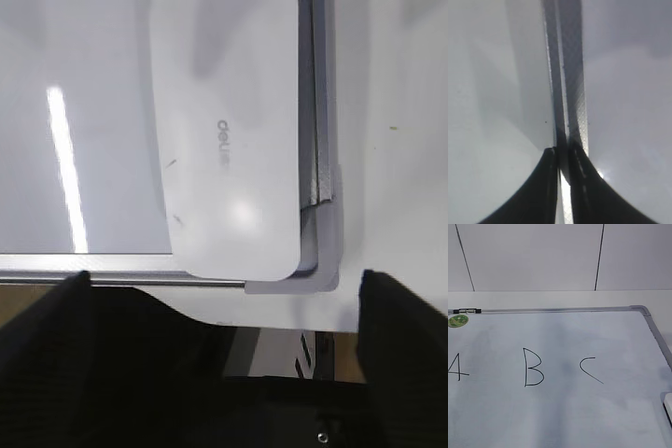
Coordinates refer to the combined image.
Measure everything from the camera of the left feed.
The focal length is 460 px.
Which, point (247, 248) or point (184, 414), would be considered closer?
point (247, 248)

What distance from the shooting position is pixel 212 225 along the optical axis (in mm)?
205

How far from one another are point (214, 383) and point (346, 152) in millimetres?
167

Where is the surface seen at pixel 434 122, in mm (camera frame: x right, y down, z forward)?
(96, -46, 209)

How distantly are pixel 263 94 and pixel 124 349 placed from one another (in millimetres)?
191

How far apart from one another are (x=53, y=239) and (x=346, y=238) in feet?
0.532

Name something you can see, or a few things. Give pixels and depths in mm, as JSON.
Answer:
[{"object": "eraser", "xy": [230, 140], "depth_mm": 188}]

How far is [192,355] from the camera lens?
0.957 ft

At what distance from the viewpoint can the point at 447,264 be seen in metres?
0.231

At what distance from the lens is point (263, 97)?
180mm

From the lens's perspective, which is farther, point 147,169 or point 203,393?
point 203,393

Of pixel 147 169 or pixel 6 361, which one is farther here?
pixel 147 169

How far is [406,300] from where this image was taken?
0.097 metres

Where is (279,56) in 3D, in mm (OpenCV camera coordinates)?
(21, -65, 175)

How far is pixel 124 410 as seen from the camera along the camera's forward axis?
30.0cm

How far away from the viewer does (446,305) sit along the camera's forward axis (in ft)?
0.783

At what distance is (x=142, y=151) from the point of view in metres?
0.235
